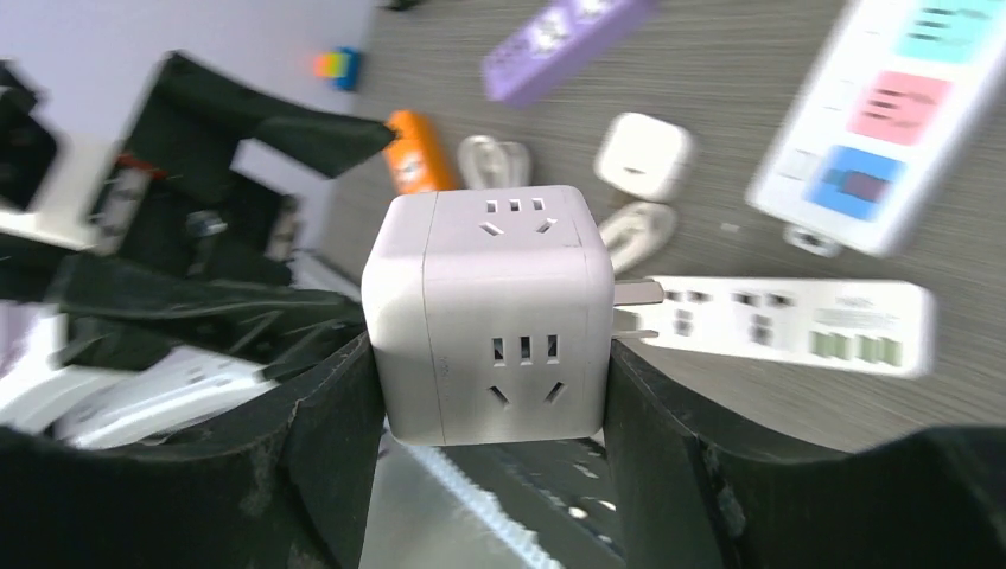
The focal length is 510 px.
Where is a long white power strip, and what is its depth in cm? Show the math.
Location: (840, 325)
Endpoints: (773, 360), (783, 279)
Size in the image = sqrt((783 - 773)**2 + (360 - 279)**2) = 82 px
Real size ~ 4.8 cm
Depth = focal length * real size / size in the image = 510 * 4.8 / 82 = 29.9 cm
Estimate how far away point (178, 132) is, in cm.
26.1
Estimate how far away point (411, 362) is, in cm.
12.2
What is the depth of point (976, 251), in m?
0.263
